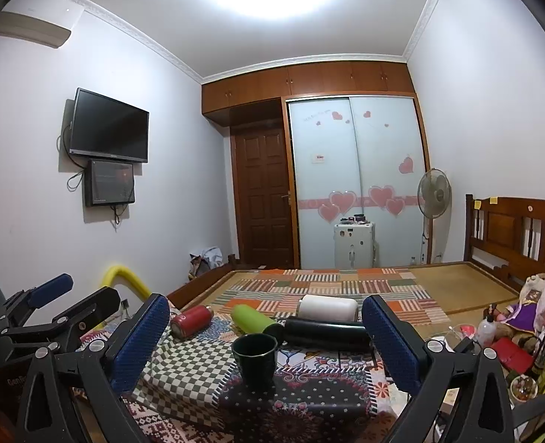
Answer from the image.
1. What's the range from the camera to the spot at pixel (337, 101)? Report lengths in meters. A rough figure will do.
About 2.2 metres from the camera.
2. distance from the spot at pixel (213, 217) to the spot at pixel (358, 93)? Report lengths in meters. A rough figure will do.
That's roughly 2.3 metres.
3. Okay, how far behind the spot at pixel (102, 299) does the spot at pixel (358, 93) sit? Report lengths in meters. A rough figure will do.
The spot at pixel (358, 93) sits 2.0 metres further back.
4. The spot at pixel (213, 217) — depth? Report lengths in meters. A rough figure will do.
I'd say 2.8 metres.
